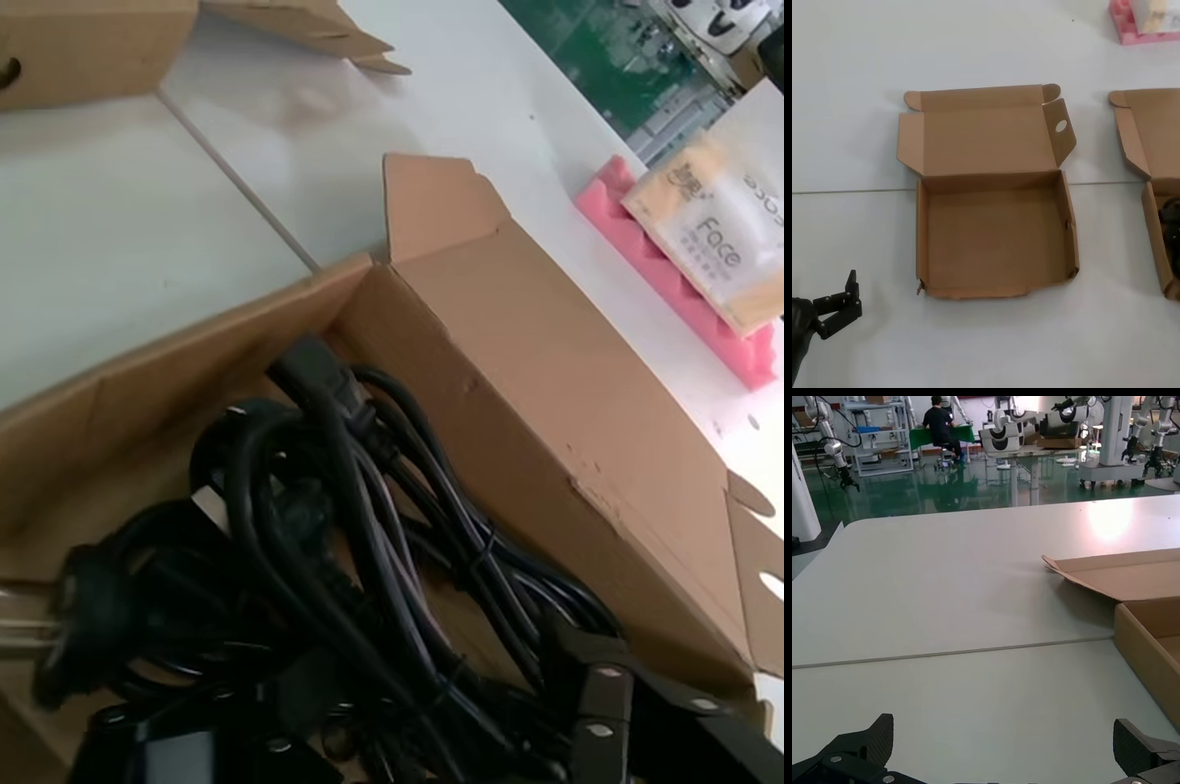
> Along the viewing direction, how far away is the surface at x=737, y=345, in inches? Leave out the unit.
20.7
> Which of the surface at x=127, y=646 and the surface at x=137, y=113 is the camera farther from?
surface at x=137, y=113
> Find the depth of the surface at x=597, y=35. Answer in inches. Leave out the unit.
175.3
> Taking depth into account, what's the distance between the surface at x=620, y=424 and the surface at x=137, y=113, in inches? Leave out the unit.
11.1
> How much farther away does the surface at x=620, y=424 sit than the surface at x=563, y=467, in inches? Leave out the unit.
2.8
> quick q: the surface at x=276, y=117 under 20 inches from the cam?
Yes.
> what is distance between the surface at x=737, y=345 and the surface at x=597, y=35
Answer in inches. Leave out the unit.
189.0
